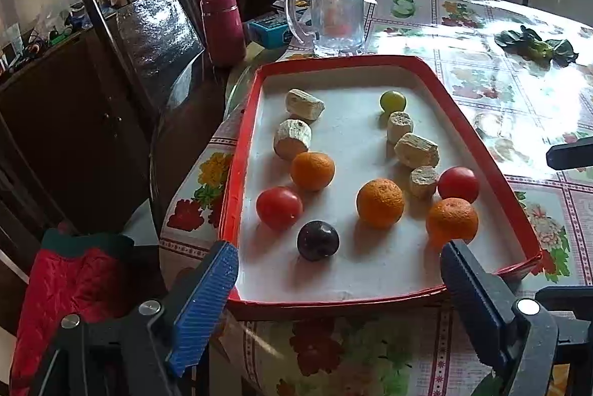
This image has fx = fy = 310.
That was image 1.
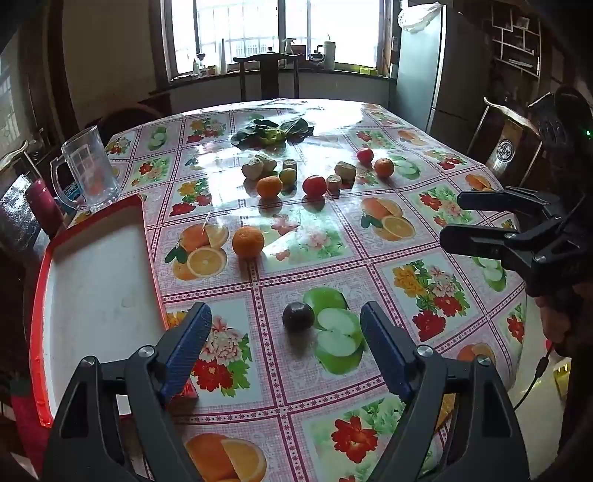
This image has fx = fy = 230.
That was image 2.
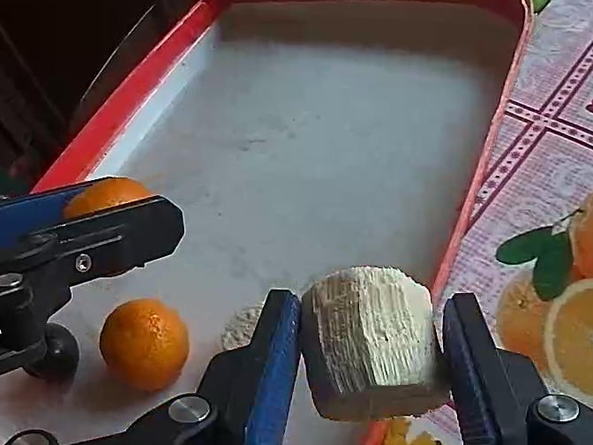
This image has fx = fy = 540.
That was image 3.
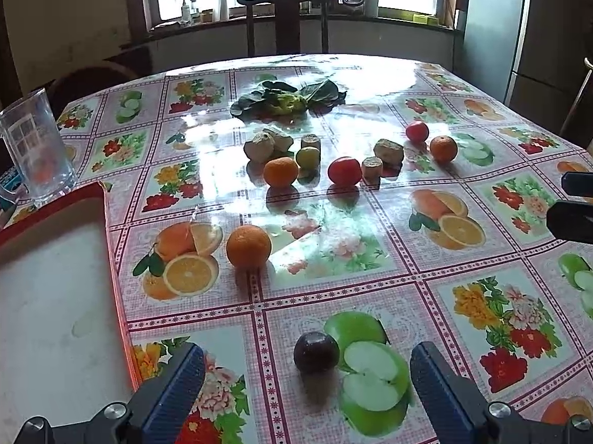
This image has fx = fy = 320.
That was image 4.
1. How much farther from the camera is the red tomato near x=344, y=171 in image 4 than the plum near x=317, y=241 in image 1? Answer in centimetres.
11.2
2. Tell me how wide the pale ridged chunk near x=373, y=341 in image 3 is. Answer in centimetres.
2.8
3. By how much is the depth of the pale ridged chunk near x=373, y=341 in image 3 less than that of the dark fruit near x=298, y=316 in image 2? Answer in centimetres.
8.0
